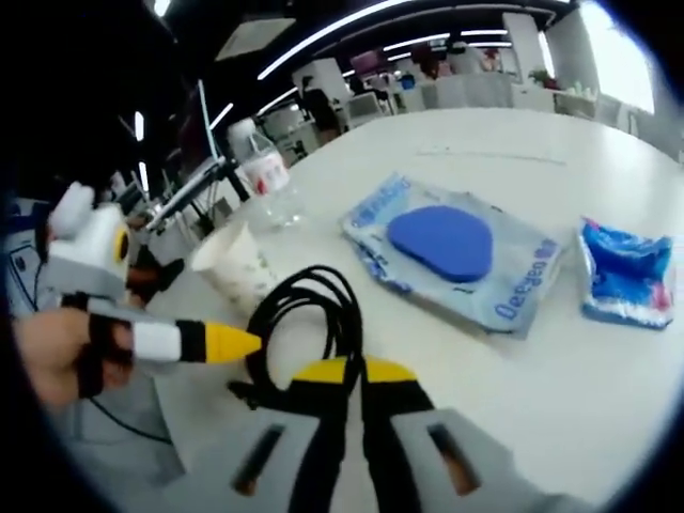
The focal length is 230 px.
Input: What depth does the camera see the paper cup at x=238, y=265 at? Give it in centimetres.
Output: The camera is 16.8 centimetres from the paper cup at x=238, y=265.
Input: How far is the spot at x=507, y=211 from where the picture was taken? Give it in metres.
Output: Around 0.193 metres.
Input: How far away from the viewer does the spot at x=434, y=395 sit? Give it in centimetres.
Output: 10.7 centimetres from the camera.
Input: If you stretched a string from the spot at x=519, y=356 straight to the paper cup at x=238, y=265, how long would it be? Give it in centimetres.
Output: They're about 21.5 centimetres apart.
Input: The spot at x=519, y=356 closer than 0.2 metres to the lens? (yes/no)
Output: Yes.
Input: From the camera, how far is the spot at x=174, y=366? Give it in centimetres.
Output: Its depth is about 19.5 centimetres.
